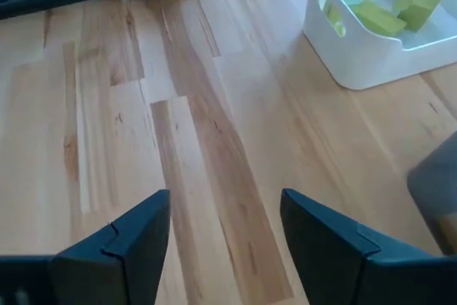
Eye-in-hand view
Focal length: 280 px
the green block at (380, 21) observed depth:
0.33 meters.
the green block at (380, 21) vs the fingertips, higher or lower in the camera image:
Higher.
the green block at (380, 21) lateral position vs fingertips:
0.21 meters to the right.
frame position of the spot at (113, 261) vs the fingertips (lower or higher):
Lower.
